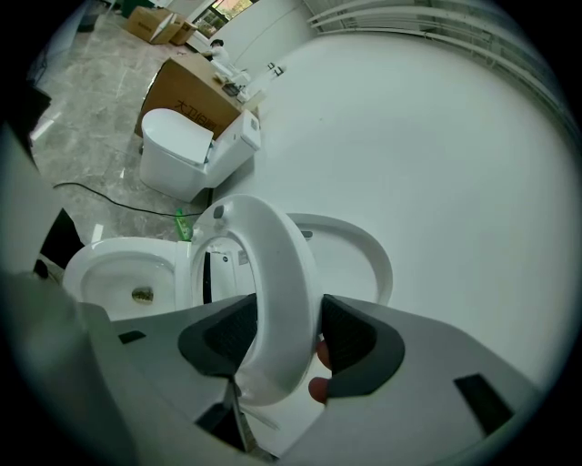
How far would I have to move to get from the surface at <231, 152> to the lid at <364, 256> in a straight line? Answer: 71.8 cm.
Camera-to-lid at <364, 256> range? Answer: 31.5 cm.
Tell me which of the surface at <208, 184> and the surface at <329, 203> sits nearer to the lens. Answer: The surface at <329, 203>.
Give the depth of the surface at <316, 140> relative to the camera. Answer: 56.4 cm.
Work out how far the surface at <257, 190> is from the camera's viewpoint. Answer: 69.0 cm.
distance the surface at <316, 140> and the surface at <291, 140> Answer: 16.4 cm.
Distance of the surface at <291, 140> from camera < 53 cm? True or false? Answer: False.
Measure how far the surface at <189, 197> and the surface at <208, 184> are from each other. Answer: 22.4 cm.
